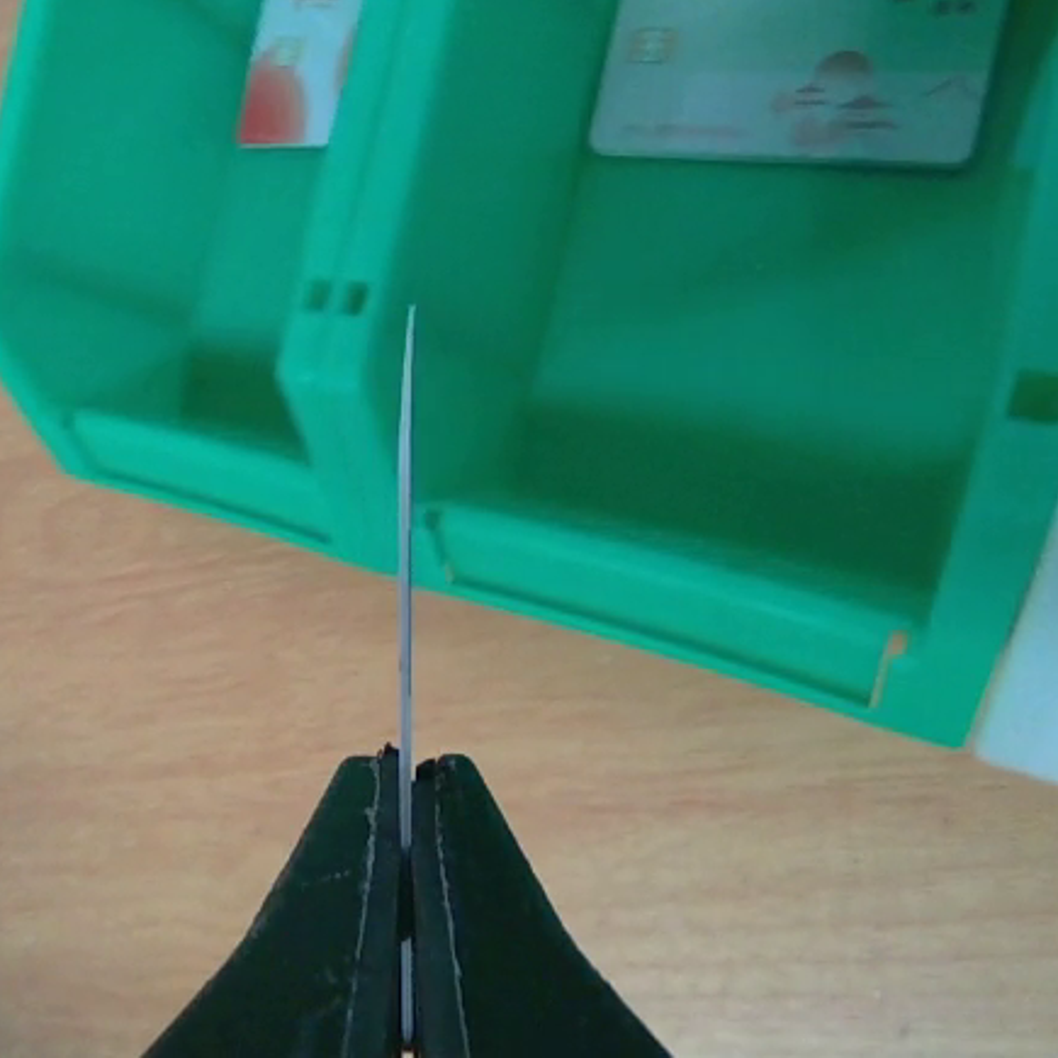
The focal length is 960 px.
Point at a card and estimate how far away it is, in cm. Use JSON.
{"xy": [830, 47], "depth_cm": 21.5}
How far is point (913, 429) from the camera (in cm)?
20.3
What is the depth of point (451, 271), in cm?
19.9
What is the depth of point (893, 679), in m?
0.16
